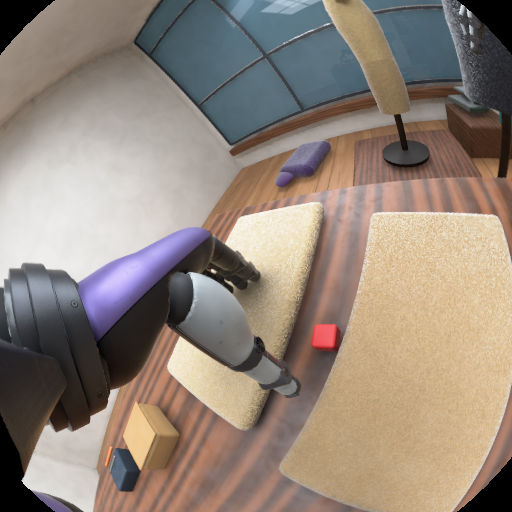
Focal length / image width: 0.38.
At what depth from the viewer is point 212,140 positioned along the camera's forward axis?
10.126ft

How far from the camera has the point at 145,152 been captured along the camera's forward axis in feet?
7.275

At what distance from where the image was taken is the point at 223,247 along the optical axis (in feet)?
0.779

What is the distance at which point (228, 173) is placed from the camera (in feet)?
11.145

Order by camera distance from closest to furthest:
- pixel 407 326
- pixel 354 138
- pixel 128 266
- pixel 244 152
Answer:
pixel 128 266 < pixel 407 326 < pixel 354 138 < pixel 244 152

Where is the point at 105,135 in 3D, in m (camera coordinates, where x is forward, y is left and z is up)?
(1.725, 2.019, 1.617)

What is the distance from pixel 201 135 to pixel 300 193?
2.236 m

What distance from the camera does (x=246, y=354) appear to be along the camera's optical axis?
0.146 meters

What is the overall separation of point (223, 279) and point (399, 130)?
5.505ft

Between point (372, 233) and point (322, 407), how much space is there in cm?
26.4

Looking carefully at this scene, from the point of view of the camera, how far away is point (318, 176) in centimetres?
197.7

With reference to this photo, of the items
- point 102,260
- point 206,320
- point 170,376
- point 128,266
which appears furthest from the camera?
point 102,260

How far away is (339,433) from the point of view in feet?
0.469

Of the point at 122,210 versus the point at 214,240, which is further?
the point at 122,210

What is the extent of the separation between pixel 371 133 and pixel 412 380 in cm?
280.5

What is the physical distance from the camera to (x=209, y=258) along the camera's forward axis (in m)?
0.187

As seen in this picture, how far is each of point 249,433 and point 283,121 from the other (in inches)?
127.72

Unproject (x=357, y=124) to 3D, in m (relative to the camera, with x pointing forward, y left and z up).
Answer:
(2.019, -1.395, 1.807)

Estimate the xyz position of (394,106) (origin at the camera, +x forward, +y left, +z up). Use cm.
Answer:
(81.3, -93.8, 101.3)

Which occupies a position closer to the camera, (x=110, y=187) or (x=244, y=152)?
(x=110, y=187)

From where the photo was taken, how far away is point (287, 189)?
217.5cm

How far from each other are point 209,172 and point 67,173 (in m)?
2.262
